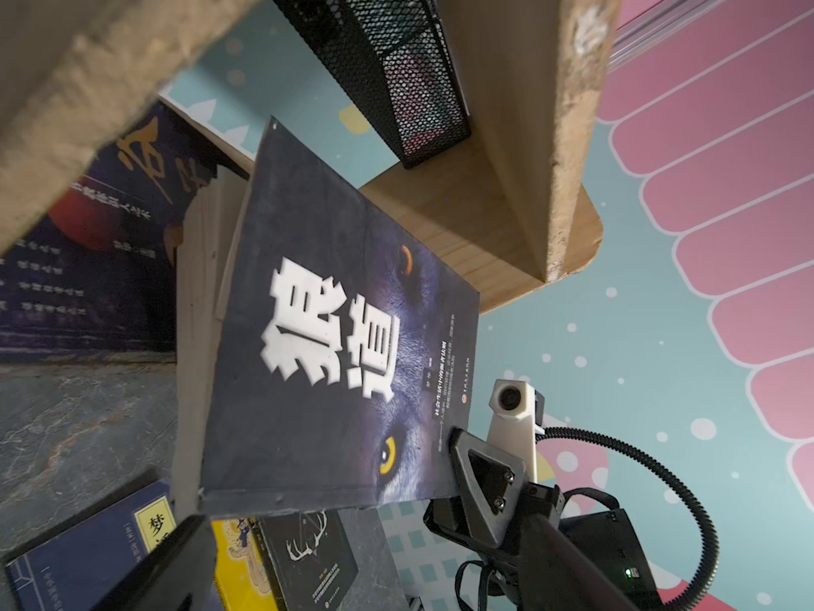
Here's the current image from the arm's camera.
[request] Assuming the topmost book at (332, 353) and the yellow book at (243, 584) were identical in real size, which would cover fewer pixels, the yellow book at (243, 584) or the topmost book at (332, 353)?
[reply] the yellow book
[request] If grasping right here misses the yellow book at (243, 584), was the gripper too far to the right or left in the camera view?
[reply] right
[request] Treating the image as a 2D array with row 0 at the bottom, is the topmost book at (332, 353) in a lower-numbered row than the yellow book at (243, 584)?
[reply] no
